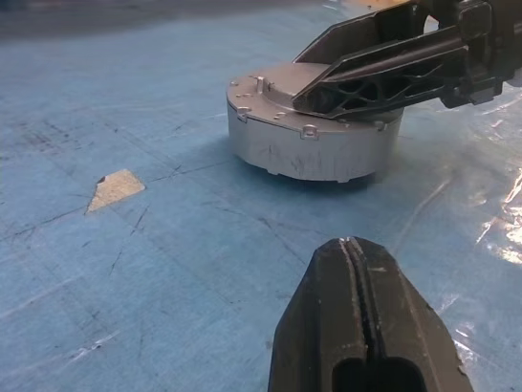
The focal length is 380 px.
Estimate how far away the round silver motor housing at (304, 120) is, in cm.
18.2
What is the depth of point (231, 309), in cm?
12.8
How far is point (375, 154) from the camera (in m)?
0.179
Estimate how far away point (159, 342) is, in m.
0.116
